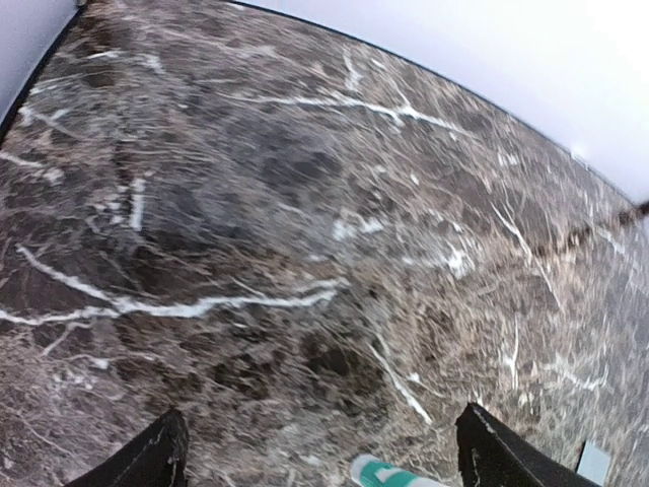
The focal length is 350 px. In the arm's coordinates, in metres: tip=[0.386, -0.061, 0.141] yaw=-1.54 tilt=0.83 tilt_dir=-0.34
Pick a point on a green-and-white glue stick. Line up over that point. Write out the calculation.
Green-and-white glue stick: pixel (370, 472)
Going straight down, the gripper lands at: (248, 394)
Gap right in the image ≈ 0.075 m
Gap up in the image ≈ -0.056 m
Image right, in the arm's axes = (cos(yaw), sin(yaw)) = (cos(-1.54), sin(-1.54)) = (0.031, -1.000)
Image up, in the arm's axes = (-sin(yaw), cos(yaw)) = (1.000, 0.031)
Move = gap right × image right + gap up × image up = 0.075 × (0.031, -1.000) + (-0.056) × (1.000, 0.031) = (-0.054, -0.077) m
Target = tip + move = (0.386, -0.061) + (-0.054, -0.077) = (0.332, -0.138) m
Length of the move = √((-0.054)² + (-0.077)²) = 0.094 m
Lined up before moving (within 0.02 m)? 0.094 ≥ 0.02, so no
